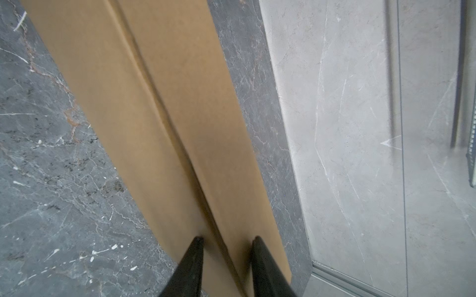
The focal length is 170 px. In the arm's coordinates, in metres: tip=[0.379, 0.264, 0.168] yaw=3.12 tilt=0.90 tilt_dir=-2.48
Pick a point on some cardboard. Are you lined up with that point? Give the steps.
Cardboard: pixel (137, 55)
Spot straight below the gripper: (230, 243)
Gap right in the image ≈ -0.051 m
Gap up in the image ≈ 0.081 m
Image right, in the arm's axes = (cos(yaw), sin(yaw)) = (cos(3.12), sin(3.12)) = (-1.000, 0.022)
Image up, in the arm's axes = (-sin(yaw), cos(yaw)) = (-0.022, -1.000)
Move = gap right × image right + gap up × image up = -0.051 × (-1.000, 0.022) + 0.081 × (-0.022, -1.000) = (0.049, -0.082) m
Target = tip + move = (0.379, 0.264) + (0.049, -0.082) = (0.428, 0.182) m
Length of the move = √(0.049² + (-0.082)²) = 0.096 m
Lined up (within 0.02 m)? 0.096 ≥ 0.02, so no
